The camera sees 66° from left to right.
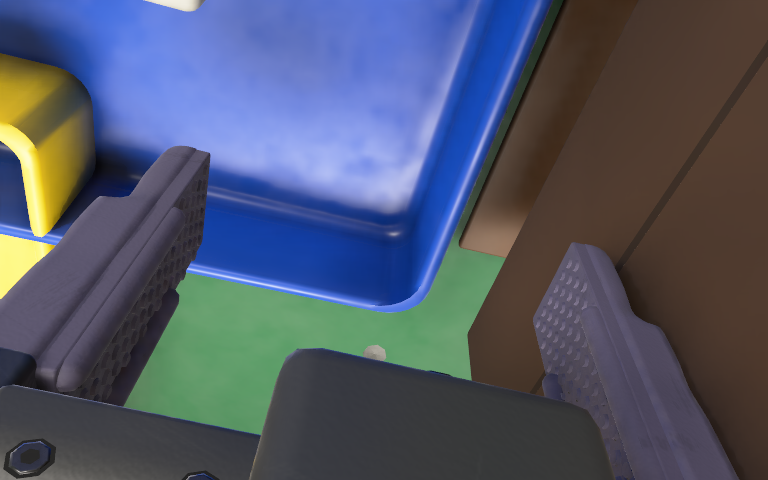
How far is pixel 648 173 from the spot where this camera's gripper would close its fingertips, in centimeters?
7.0

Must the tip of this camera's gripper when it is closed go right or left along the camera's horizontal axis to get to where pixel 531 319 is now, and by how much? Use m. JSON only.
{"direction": "right", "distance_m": 0.051}

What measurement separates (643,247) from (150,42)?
0.710ft

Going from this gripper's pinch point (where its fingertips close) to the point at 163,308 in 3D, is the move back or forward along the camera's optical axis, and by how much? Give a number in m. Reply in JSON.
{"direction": "back", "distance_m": 0.028}

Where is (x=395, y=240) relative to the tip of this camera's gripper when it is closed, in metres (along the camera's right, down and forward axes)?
(0.006, 0.000, 0.155)

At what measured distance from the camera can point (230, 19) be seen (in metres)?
0.249

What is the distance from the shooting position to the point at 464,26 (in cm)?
24.7

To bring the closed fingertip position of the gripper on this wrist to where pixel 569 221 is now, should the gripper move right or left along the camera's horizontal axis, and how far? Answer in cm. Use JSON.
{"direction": "right", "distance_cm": 6.0}

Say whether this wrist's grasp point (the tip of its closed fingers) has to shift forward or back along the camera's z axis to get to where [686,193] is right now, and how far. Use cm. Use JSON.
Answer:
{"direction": "back", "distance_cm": 2.5}

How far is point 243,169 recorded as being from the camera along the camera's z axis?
0.968 ft

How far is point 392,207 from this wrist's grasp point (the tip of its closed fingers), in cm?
14.9

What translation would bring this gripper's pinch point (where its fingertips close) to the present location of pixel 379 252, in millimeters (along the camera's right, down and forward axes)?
(-2, 6, 147)

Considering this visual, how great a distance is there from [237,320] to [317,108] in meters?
0.164

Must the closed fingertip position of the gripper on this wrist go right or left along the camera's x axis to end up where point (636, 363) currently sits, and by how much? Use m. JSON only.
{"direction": "right", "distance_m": 0.050}

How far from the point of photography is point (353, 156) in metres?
0.288

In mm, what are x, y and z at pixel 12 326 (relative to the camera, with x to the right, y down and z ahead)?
(-55, 13, 87)

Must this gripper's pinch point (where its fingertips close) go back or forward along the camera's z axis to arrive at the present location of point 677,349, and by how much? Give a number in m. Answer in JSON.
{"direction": "back", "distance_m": 0.033}

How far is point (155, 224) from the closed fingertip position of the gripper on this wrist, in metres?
0.061

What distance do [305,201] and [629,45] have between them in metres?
0.176

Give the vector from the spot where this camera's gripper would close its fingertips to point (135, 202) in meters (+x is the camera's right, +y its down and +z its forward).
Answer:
(-0.050, -0.008, -0.039)
